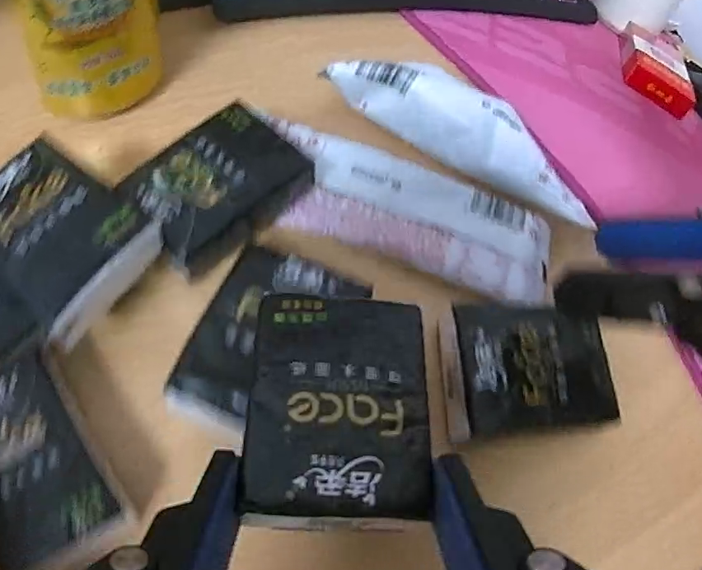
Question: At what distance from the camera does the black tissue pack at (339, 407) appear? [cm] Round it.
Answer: approximately 12 cm

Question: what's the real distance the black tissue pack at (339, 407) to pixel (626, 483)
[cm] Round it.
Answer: approximately 13 cm

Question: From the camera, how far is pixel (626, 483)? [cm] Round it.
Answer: approximately 17 cm

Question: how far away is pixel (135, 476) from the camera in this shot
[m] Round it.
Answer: approximately 0.14 m

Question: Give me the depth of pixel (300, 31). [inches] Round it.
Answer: approximately 10 in

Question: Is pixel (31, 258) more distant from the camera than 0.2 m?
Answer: no

